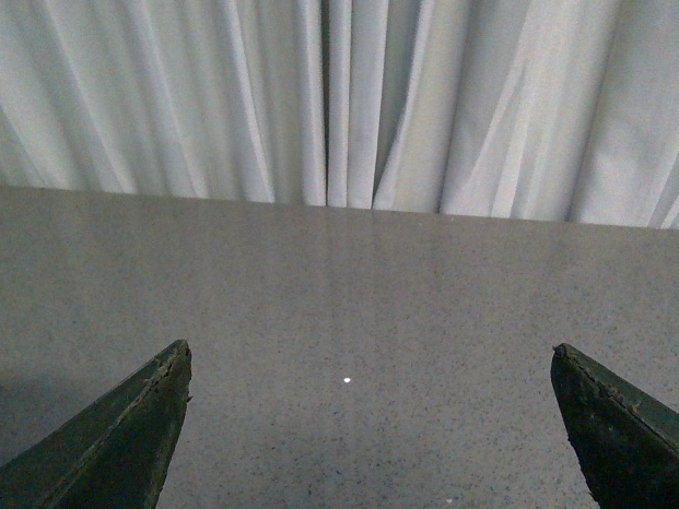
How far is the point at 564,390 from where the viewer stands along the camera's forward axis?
94mm

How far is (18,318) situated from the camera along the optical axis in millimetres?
479

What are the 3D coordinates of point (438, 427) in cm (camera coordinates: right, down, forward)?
(8.0, 13.9, 34.8)

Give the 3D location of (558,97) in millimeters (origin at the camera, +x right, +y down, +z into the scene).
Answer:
(277, -199, 552)

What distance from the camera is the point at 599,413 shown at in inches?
3.24

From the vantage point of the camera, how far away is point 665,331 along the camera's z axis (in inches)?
17.03

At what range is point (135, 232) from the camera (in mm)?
654

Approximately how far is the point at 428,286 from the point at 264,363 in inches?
8.28

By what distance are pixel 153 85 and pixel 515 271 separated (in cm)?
57.5

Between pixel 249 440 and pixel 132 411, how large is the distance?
29.8 centimetres

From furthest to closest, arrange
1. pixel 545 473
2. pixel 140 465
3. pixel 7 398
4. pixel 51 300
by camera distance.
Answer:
pixel 51 300 → pixel 7 398 → pixel 545 473 → pixel 140 465

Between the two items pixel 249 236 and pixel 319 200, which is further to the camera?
pixel 319 200

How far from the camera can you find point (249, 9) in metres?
0.573

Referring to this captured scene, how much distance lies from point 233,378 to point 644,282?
47.3 cm

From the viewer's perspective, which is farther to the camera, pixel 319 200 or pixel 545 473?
pixel 319 200

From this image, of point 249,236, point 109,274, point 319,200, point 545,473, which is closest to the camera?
point 545,473

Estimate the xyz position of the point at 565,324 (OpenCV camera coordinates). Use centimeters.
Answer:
(23.3, 7.3, 44.7)

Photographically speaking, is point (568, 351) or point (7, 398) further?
point (7, 398)

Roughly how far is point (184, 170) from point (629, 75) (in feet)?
2.097

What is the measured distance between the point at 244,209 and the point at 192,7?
0.297 m

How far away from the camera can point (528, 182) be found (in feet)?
2.026

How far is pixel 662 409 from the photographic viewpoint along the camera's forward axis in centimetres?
7.6

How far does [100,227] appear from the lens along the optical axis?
2.181 feet
